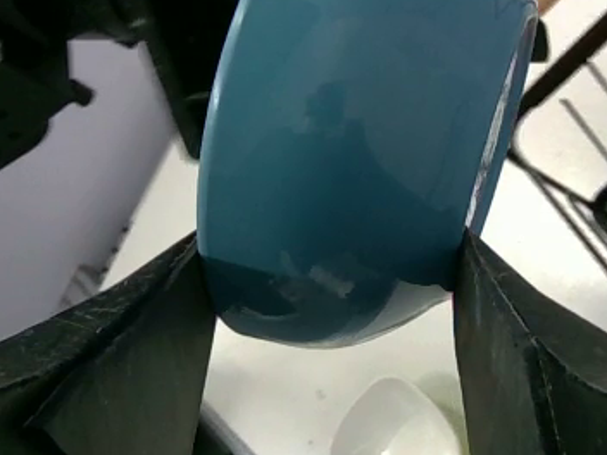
Of the point at (164, 133) and the point at (397, 161), which one is farther from the camera? Reply in plain English.
Checking the point at (397, 161) against the point at (164, 133), the farther from the camera turns out to be the point at (164, 133).
From the camera, how far is the point at (314, 311) in m? Reply in plain English.
The distance between the lens and the point at (314, 311) is 0.132 m.
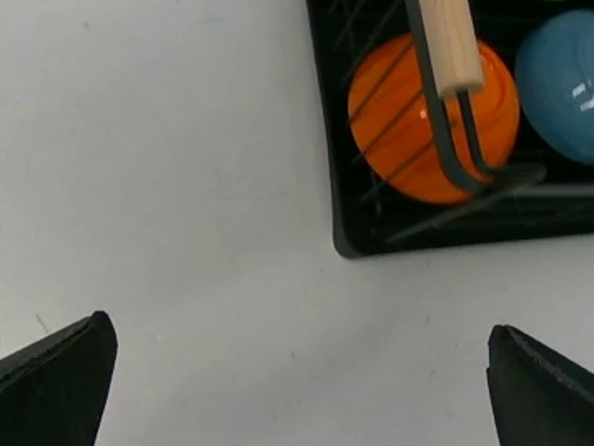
Of the point at (466, 436) and the point at (553, 436), which one is farther from the camera? Reply in plain English.
Checking the point at (553, 436) against the point at (466, 436), the farther from the camera turns out to be the point at (466, 436).
From the camera, how far is the point at (158, 27) in m? Reply in plain English.
The distance between the lens and the point at (158, 27) is 0.478 m.
